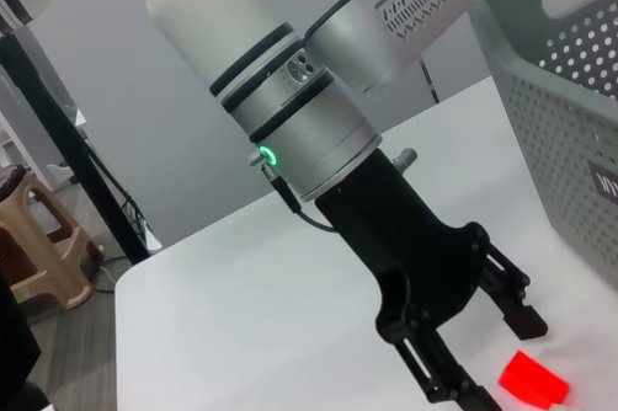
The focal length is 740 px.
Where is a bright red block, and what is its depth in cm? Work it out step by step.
Pixel: (533, 380)
Edges: (522, 403), (546, 368)
Size in pixels = √((546 − 522)² + (403 − 368)²) = 42 px
Real size ≈ 2.3 cm
Depth = focal length × real size ÷ size in pixels = 740 × 2.3 ÷ 42 = 40.5 cm
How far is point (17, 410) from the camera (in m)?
1.02
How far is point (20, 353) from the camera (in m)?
0.97
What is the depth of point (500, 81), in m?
0.46
